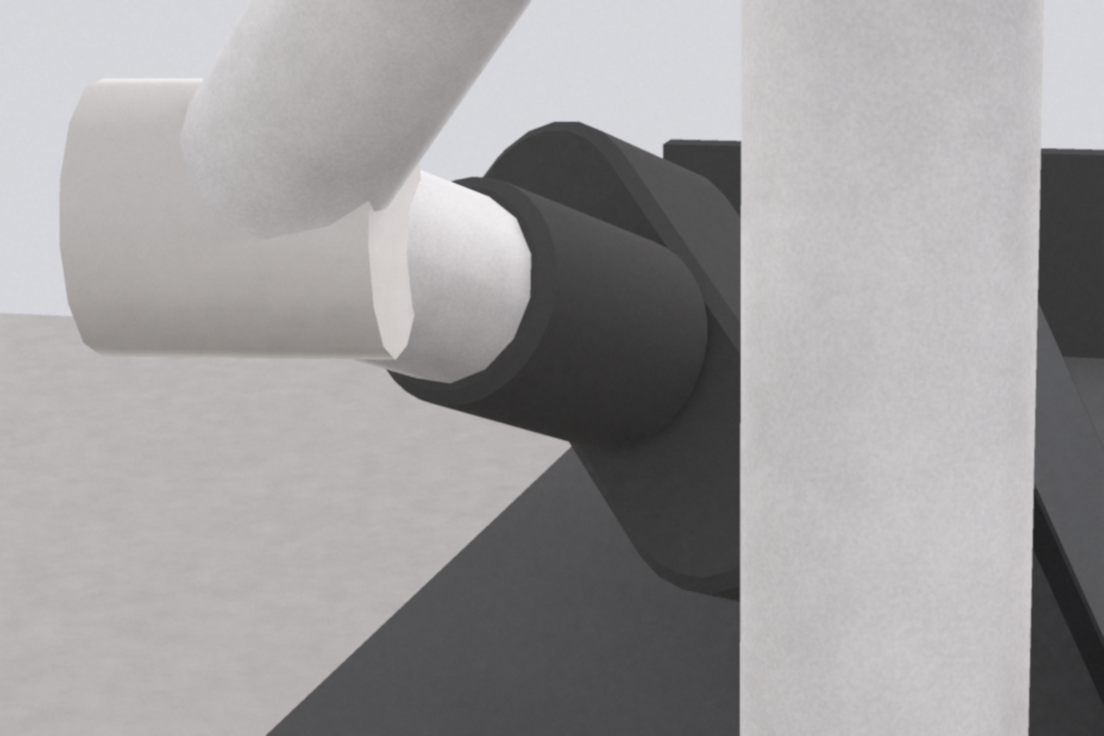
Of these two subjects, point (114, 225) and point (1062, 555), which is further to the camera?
point (1062, 555)

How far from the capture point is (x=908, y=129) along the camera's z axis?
0.367 m

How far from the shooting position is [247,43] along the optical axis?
496mm

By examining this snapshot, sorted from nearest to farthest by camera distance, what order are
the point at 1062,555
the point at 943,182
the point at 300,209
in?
1. the point at 943,182
2. the point at 300,209
3. the point at 1062,555

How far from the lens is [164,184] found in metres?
0.519

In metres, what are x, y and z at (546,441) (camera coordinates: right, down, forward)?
(-0.010, 0.128, 4.590)

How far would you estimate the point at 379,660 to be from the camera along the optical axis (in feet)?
3.385

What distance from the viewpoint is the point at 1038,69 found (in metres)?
0.377

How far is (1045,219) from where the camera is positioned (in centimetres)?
149.1

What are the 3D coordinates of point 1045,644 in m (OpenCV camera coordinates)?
(0.194, 0.109, 1.036)

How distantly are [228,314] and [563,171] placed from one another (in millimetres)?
171

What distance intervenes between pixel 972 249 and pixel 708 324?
0.892ft

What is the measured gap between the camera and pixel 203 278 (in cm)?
52.1

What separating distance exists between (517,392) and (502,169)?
10.9 cm

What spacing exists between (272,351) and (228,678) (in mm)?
2973

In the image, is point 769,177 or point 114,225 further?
point 114,225

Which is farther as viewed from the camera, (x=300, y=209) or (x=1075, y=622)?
(x=1075, y=622)

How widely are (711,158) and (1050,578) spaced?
68.7 centimetres

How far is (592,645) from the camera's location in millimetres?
1045

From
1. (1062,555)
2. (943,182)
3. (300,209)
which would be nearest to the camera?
(943,182)

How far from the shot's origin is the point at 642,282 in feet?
2.030

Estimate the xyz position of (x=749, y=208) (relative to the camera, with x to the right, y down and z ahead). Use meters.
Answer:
(0.029, -0.023, 0.386)
